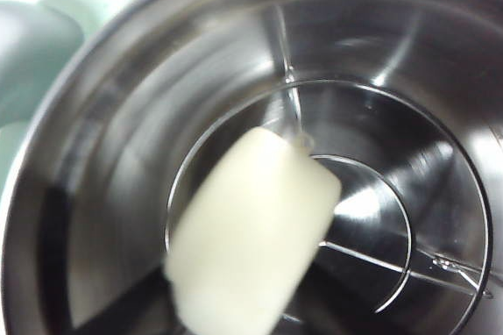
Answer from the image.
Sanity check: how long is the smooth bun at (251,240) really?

70 mm.

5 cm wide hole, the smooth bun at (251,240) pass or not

Yes.

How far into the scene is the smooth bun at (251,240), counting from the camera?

99 mm.

